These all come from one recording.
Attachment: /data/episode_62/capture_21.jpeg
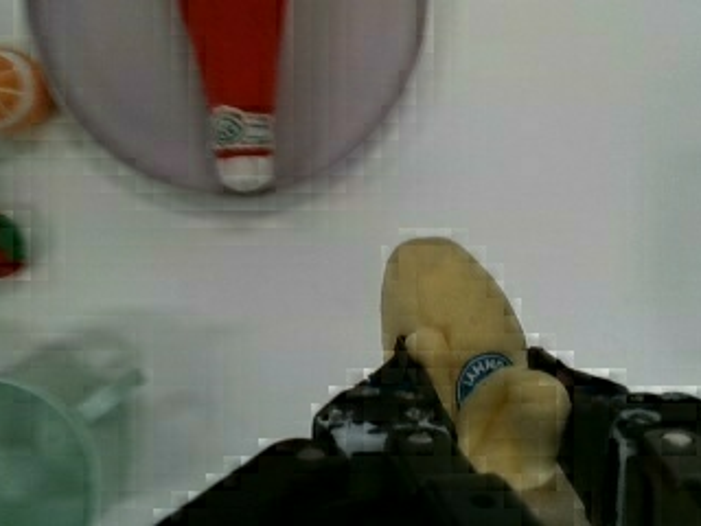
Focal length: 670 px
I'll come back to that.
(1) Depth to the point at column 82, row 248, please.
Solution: 0.430 m
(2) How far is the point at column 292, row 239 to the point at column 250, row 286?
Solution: 0.039 m
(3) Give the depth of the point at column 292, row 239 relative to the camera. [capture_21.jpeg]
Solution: 0.424 m
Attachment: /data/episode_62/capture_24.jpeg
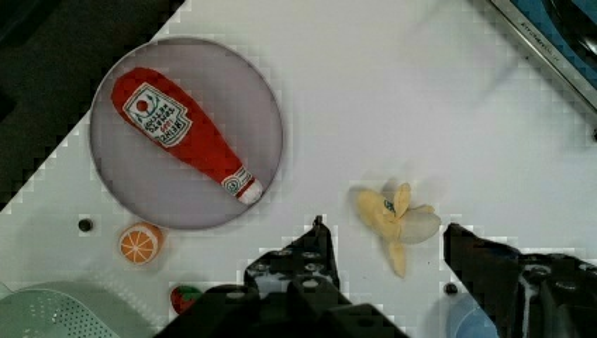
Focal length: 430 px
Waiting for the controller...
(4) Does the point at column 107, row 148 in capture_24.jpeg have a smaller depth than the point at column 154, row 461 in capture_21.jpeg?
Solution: No
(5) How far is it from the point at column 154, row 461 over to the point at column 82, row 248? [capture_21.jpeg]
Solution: 0.143 m
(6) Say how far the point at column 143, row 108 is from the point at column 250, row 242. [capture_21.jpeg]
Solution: 0.104 m
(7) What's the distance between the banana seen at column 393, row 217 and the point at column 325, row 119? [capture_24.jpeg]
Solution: 0.153 m
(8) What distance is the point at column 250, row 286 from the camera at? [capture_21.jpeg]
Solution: 0.425 m
